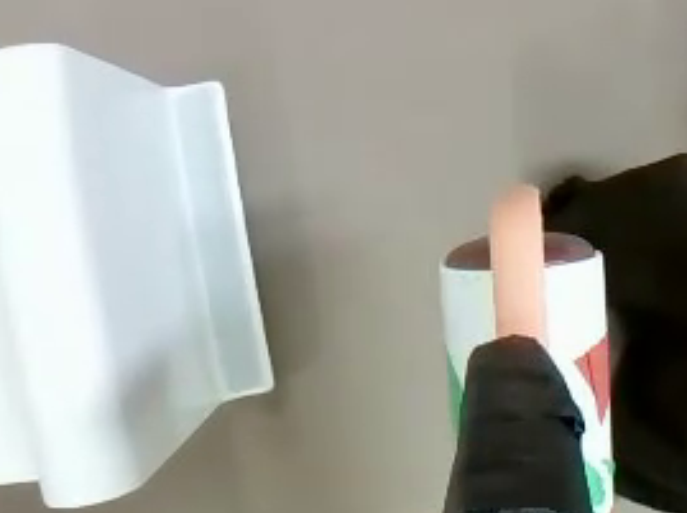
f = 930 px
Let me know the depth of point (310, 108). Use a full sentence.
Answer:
Point (310, 108) has a depth from the camera of 345 mm.
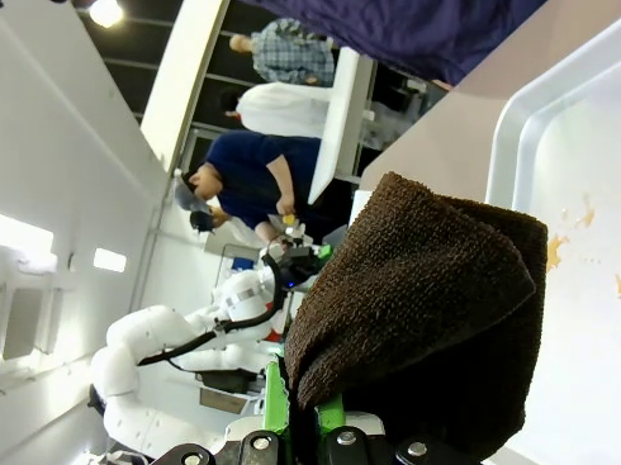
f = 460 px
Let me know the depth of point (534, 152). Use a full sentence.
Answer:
Point (534, 152) has a depth from the camera of 435 mm.
